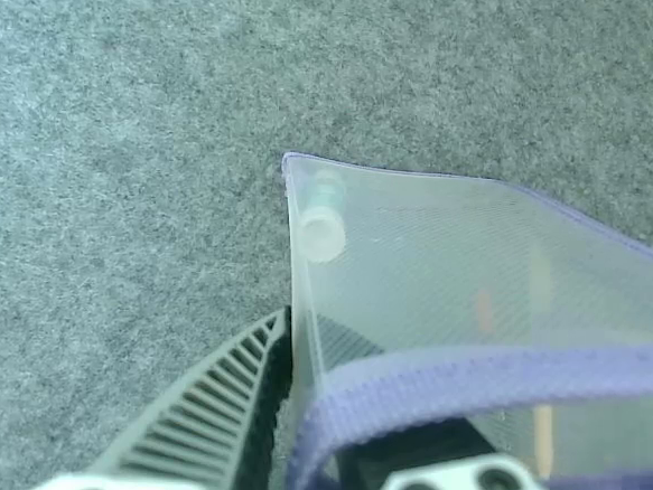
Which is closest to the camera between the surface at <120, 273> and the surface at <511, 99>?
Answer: The surface at <120, 273>
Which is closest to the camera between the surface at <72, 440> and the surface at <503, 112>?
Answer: The surface at <72, 440>
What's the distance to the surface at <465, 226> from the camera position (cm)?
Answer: 26.8 centimetres
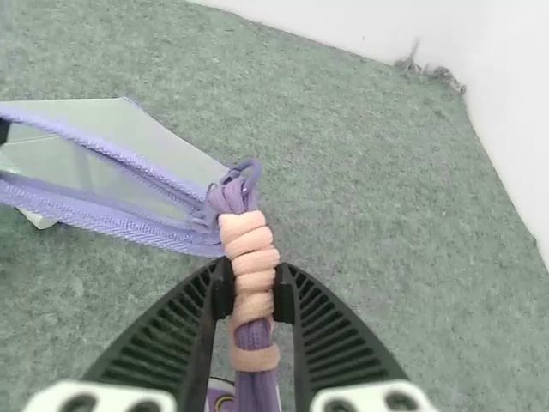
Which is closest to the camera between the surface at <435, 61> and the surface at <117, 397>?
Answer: The surface at <117, 397>
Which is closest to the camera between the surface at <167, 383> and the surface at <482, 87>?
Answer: The surface at <167, 383>
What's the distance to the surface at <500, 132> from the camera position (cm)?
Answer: 56.3 centimetres
